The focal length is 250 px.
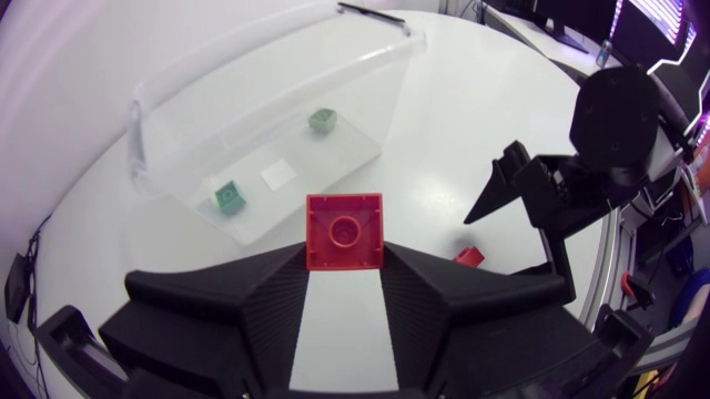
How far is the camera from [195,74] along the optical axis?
0.240m

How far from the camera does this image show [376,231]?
103 millimetres

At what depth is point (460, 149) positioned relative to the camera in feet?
1.153

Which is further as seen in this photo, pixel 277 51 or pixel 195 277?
pixel 277 51

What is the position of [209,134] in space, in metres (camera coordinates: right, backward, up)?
(-0.081, -0.133, 0.028)

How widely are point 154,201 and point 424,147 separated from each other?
428 millimetres

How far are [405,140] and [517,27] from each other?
1022mm

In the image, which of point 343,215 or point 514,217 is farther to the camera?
point 514,217

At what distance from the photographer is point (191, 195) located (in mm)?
157

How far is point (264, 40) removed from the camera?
27.3cm

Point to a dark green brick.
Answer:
(227, 196)

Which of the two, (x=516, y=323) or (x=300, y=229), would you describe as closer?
(x=516, y=323)

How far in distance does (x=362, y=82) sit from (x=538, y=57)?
0.816 meters

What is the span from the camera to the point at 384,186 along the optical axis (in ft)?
1.044

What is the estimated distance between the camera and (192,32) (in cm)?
44.2

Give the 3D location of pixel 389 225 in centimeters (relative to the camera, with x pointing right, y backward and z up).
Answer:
(5.3, -28.7, -5.2)

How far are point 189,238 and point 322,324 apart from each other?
0.668 ft

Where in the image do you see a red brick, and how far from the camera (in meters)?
(345,231), 0.103 meters

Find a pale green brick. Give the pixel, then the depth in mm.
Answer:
[322,120], 218 mm

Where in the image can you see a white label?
(275, 173)

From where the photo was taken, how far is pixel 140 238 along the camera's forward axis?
279 mm
